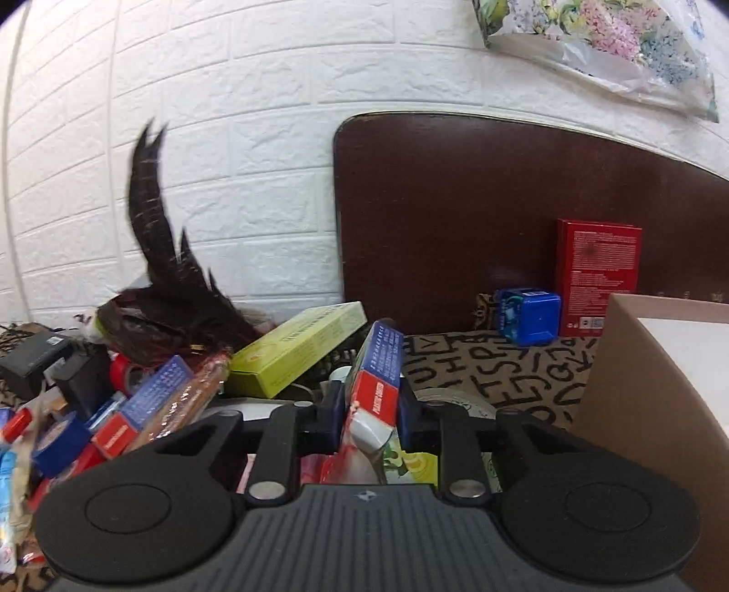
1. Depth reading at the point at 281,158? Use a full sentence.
The distance between the camera and the point at 281,158 comes out to 13.6 inches.
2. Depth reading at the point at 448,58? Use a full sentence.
The point at 448,58 appears at a camera distance of 11.7 inches.
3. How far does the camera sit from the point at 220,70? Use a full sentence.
The point at 220,70 has a depth from the camera of 11.7 inches.
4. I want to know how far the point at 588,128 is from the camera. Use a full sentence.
Seen from the camera, the point at 588,128 lies at a depth of 12.6 inches.
